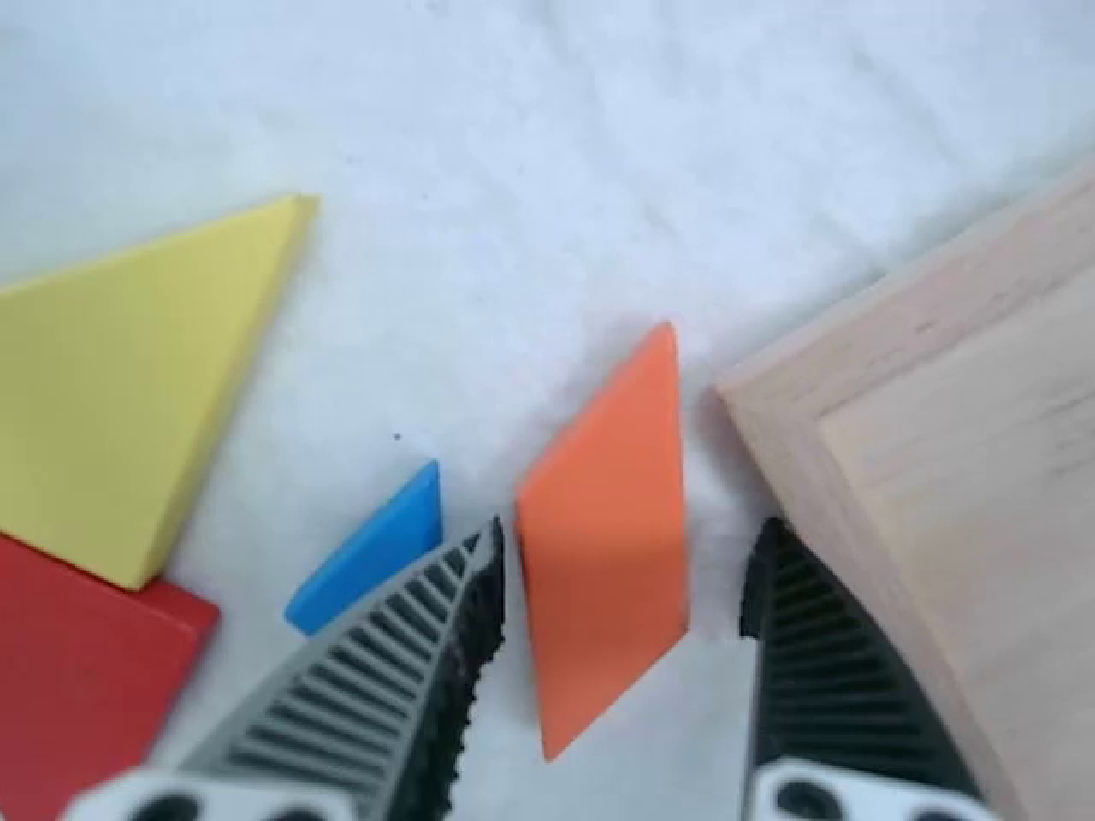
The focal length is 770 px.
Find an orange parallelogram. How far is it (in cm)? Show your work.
Position in the image: (604, 531)
Endpoints: (521, 546), (687, 537)
Size in the image = √((687 - 521)² + (546 - 537)²) = 166 px
Actual size ≈ 2.6 cm
Depth = focal length · actual size / size in the image = 770 · 2.6 / 166 = 12.1 cm
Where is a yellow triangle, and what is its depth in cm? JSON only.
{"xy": [129, 385], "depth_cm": 11.0}
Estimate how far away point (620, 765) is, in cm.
13.9
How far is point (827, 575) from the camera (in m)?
0.108
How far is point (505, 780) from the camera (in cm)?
14.0
